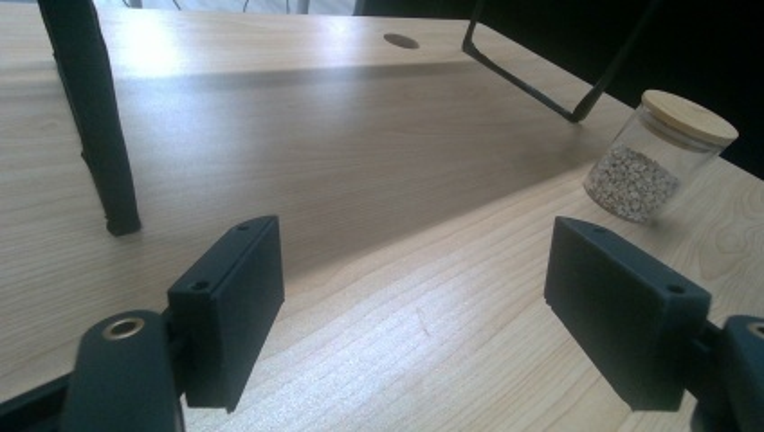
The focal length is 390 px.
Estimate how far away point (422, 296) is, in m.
0.21
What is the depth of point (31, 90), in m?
0.26
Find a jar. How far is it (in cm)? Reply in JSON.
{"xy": [663, 157], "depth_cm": 28.3}
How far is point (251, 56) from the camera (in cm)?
38.0
